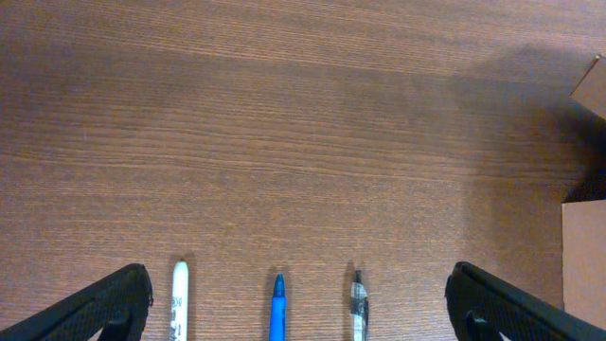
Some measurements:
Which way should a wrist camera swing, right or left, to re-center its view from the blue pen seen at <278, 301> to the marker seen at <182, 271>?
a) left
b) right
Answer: a) left
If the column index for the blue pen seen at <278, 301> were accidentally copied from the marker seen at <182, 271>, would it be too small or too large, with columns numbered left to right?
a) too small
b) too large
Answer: a) too small
